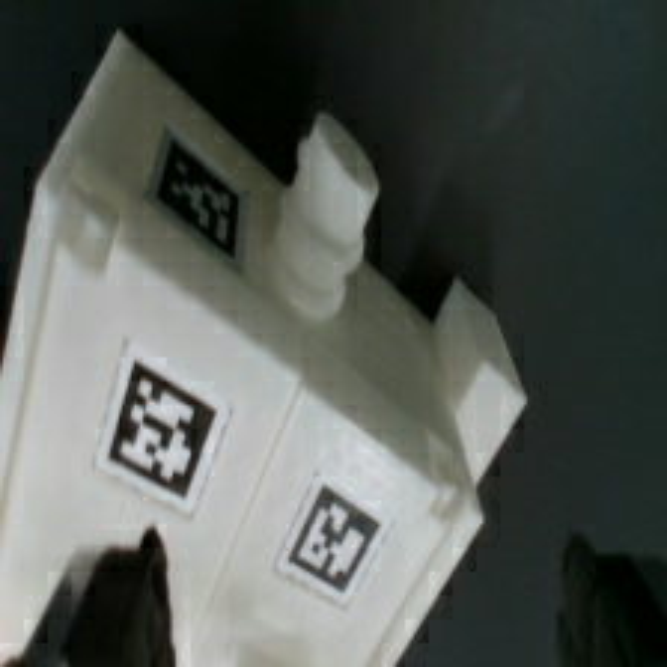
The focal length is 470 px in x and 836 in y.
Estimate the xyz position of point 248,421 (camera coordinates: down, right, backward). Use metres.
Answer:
(0.013, -0.022, -0.117)

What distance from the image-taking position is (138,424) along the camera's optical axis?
113mm

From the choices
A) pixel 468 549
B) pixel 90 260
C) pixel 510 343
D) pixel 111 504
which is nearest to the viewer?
pixel 90 260

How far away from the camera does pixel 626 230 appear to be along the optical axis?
180 mm

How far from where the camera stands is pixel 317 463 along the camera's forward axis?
0.12m

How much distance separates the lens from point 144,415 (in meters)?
0.11

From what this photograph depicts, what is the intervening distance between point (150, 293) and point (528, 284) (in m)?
0.14

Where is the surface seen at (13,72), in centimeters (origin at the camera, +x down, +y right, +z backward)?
(-4.2, -9.5, -13.7)

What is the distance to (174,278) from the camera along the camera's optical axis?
0.335 feet

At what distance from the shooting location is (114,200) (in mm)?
102

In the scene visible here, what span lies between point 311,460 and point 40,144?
101 millimetres

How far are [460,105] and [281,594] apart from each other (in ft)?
0.34

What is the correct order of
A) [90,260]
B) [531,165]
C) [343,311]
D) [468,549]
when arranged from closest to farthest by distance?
[90,260] → [343,311] → [531,165] → [468,549]

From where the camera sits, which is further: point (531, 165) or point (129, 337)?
point (531, 165)

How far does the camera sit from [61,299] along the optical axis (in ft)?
0.33

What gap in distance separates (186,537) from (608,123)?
15.7 centimetres

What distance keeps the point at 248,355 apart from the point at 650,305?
0.17 metres

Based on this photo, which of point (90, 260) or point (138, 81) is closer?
point (90, 260)

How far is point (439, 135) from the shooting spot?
6.24 inches

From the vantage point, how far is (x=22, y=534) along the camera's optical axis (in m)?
0.12

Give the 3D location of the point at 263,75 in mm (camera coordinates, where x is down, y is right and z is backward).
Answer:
(-44, -23, -146)

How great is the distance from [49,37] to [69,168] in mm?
54
